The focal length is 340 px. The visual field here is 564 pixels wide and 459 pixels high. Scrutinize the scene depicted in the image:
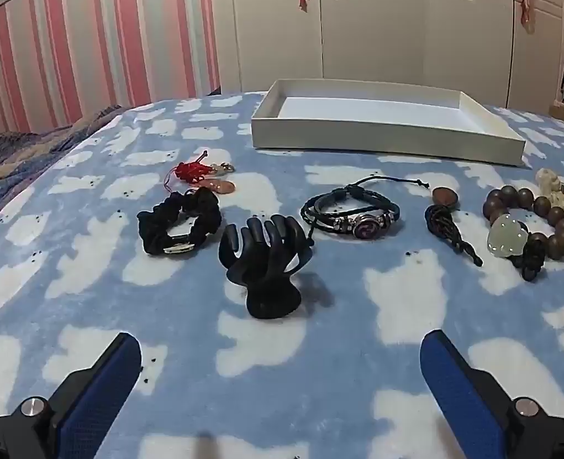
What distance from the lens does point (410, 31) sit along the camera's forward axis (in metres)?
1.076

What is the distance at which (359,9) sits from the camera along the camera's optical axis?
1.043 meters

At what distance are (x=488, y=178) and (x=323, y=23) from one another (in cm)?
104.6

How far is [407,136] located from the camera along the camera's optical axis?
346 mm

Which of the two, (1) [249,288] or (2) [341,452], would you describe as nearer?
(2) [341,452]

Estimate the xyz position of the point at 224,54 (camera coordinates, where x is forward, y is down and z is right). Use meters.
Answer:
(1.172, -0.670, -0.217)

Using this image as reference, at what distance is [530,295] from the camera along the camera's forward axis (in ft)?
0.584

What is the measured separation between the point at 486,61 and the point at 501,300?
4.460 feet

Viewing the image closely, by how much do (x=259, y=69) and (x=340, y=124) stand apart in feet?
3.279

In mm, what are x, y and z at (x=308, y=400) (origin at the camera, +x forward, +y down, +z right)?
(140, 77, 12)

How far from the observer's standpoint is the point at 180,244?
0.228 meters

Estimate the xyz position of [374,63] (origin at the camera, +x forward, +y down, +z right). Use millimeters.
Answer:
(1161, -634, 352)

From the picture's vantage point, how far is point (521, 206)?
265mm

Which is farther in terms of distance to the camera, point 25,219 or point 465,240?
point 25,219

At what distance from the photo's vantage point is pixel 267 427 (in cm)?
12.9

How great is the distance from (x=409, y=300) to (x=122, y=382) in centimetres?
15.7

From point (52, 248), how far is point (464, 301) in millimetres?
309

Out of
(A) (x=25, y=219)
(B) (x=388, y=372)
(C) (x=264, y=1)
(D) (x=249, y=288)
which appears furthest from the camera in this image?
(C) (x=264, y=1)

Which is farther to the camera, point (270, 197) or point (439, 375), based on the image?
point (270, 197)

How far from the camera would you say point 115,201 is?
295mm

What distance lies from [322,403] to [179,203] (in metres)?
0.190

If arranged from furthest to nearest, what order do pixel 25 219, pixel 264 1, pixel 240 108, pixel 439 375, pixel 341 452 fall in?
pixel 264 1 → pixel 240 108 → pixel 25 219 → pixel 341 452 → pixel 439 375

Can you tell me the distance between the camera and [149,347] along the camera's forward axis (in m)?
0.167
